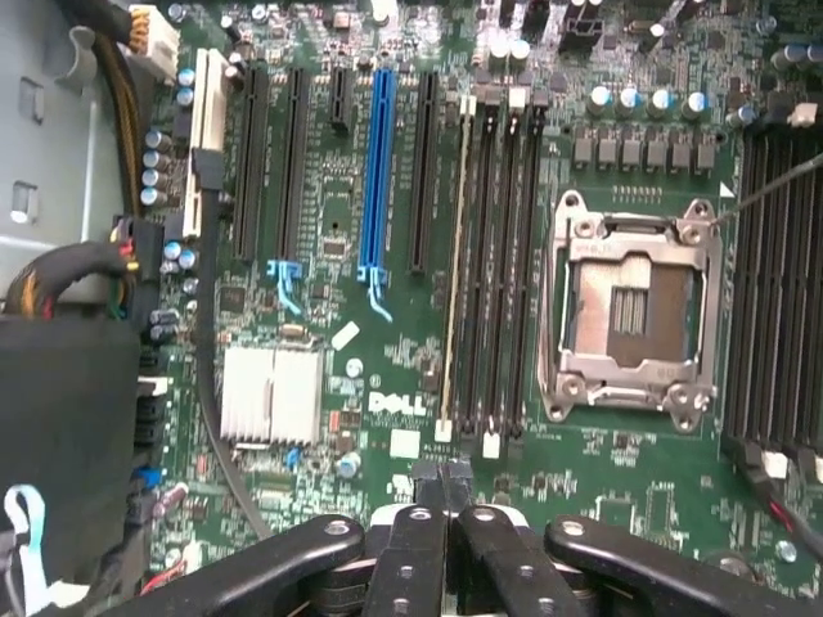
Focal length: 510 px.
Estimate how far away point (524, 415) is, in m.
0.229
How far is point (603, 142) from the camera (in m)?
0.221
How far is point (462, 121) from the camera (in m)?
0.217
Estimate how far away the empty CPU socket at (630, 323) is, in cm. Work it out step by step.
Real span ~ 8.3 cm
Endpoints: (624, 406), (638, 216)
Apparent span = sqrt((638 - 624)**2 + (406 - 216)**2) = 191 px
Distance = focal length * real span / apparent span = 510 * 8.3 / 191 = 22.2 cm
